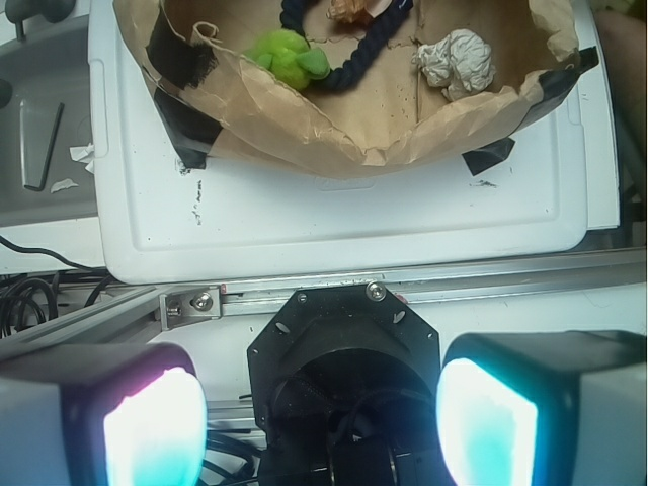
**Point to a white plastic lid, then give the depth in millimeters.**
<354, 223>, 262 mm

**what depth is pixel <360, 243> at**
Approximately 260 mm.

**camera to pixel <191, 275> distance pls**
Approximately 263 mm.

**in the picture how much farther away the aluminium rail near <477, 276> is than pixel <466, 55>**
Approximately 47 mm.

